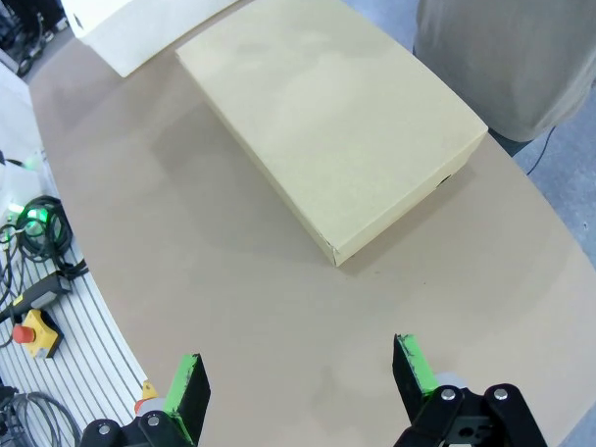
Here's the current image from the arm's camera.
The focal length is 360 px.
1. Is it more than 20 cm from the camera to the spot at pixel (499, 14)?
Yes
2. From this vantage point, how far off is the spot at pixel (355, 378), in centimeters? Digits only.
40.7
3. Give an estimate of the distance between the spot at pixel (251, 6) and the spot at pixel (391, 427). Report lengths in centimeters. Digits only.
57.7
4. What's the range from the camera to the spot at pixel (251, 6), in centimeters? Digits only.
42.0
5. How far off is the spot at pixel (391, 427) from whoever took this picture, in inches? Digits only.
15.2
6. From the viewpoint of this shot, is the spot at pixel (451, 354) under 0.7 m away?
Yes
